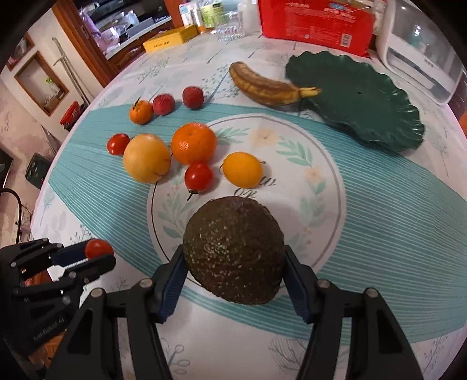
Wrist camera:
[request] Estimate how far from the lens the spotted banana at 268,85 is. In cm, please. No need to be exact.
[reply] Roughly 17cm.
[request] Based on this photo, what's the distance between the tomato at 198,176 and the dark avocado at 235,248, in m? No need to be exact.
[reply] Roughly 0.09m.
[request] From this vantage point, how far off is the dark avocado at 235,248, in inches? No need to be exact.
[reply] Roughly 3in.
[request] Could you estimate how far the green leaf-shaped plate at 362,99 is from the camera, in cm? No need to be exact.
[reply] Roughly 18cm.
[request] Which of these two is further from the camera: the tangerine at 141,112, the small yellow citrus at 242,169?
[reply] The tangerine.
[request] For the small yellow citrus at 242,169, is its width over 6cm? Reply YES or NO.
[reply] NO.
